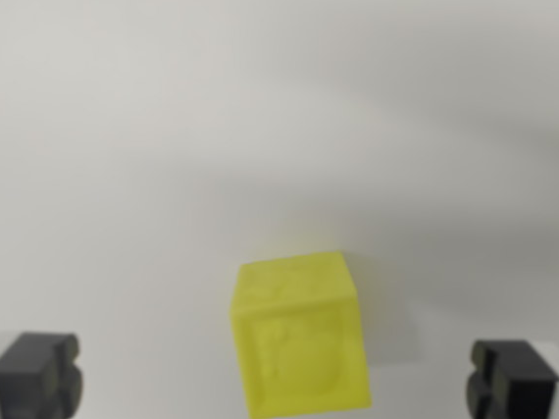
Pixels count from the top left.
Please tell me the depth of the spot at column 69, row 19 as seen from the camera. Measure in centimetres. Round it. about 22 cm
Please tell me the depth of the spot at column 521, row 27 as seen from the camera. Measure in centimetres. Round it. about 22 cm
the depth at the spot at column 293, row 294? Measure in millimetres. about 208 mm
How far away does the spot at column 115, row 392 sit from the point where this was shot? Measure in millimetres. about 269 mm
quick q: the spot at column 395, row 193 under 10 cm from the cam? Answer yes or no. no
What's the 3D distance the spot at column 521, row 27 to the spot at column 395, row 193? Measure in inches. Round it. about 4 in
